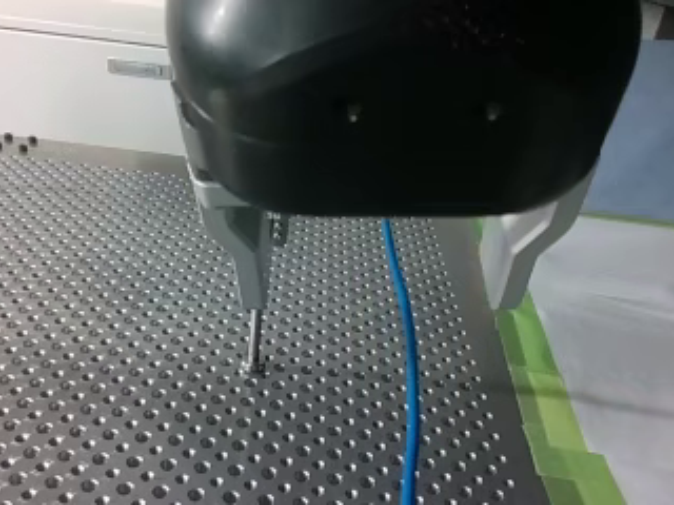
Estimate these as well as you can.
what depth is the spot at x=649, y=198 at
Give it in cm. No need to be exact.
Looks like 90 cm.
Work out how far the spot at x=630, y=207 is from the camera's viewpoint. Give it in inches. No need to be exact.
Estimated at 35 in.
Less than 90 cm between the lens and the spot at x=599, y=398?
Yes.
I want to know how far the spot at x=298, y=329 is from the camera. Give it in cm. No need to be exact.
52 cm from the camera.
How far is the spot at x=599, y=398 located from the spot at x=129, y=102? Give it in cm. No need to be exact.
It comes to 101 cm.
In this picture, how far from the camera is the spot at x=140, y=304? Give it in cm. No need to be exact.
I'd say 52 cm.
